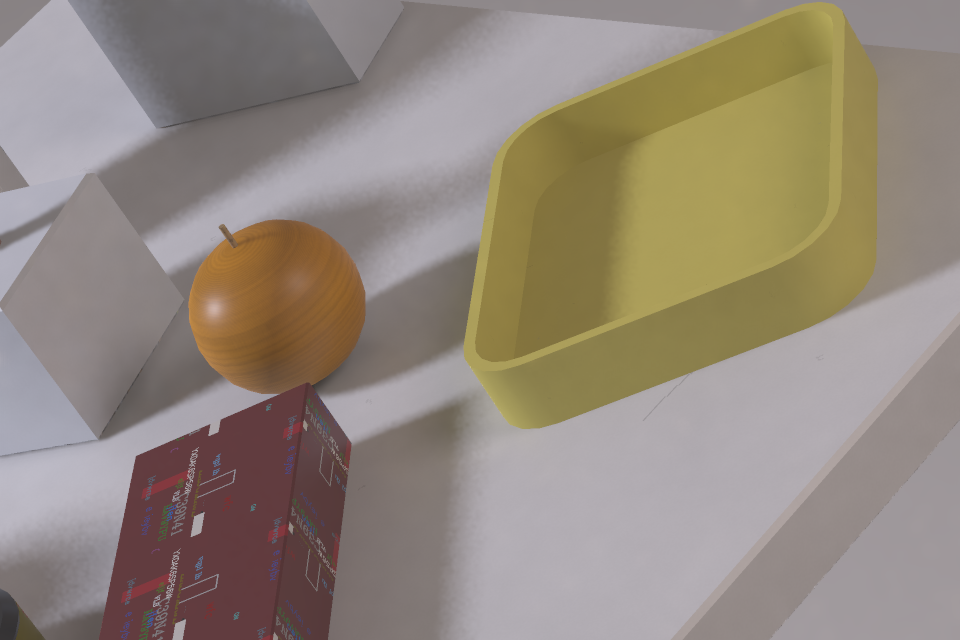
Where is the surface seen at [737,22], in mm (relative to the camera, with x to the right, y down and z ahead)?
(205, -237, 2905)

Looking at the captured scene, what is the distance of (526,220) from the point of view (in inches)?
54.85

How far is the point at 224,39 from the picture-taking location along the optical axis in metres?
1.59

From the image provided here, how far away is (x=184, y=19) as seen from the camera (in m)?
1.59

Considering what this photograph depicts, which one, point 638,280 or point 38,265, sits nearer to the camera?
point 638,280

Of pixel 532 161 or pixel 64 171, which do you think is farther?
pixel 64 171

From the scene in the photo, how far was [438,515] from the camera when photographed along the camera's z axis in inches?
50.34

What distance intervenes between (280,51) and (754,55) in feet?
0.90

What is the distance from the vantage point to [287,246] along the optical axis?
1365mm

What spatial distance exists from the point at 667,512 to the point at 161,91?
1.610ft

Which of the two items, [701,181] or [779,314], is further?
[701,181]

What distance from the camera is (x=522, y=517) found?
1251 mm

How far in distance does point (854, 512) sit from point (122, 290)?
1.283 feet

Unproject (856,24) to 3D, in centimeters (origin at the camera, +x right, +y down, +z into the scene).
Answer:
(28.9, -22.7, 280.6)

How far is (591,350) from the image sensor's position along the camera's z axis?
1265 mm

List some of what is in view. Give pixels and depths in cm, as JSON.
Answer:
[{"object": "tray", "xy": [677, 218], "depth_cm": 134.6}]

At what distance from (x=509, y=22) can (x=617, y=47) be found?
81 mm

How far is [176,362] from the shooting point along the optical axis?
4.806ft
